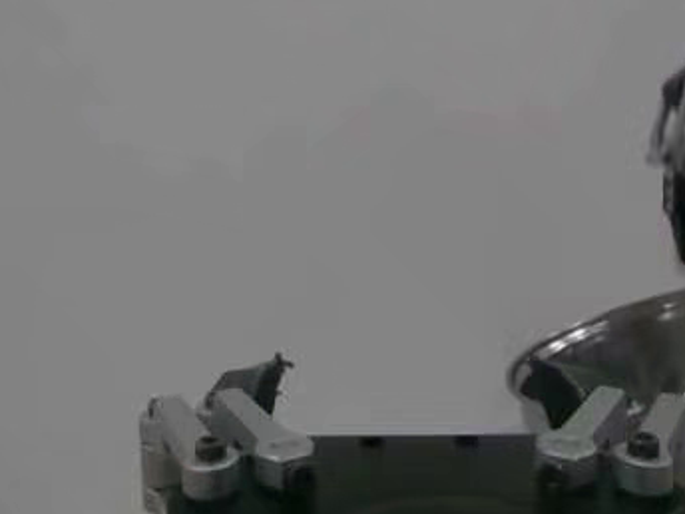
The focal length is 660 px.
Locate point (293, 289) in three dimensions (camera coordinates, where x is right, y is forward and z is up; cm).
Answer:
(-4.5, 62.1, -3.0)

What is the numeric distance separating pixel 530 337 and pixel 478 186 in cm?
16.0

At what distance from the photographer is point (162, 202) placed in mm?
602

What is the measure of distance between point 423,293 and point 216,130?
9.79 inches

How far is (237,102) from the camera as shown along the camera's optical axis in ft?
1.983

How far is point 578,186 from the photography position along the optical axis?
2.145ft

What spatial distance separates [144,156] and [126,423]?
242 mm

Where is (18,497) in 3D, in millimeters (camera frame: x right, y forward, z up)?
(-286, 603, -211)

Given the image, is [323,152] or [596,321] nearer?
[596,321]

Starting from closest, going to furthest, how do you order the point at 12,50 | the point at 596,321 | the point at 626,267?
the point at 596,321
the point at 12,50
the point at 626,267

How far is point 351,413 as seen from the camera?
63.3 centimetres

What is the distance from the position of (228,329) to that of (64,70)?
0.898 ft

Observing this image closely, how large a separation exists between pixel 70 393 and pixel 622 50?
63.3cm

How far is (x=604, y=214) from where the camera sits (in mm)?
659

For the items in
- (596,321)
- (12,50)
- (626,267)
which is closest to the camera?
(596,321)

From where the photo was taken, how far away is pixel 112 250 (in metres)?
0.599

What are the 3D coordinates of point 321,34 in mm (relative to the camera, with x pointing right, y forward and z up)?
(-20, 611, 210)

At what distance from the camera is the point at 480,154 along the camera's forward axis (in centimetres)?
63.8

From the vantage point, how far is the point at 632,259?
2.176 ft

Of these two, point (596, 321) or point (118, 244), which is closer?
point (596, 321)

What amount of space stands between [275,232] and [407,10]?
0.815 feet

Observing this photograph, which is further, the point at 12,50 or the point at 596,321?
the point at 12,50

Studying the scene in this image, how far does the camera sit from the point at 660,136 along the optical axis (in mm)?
371
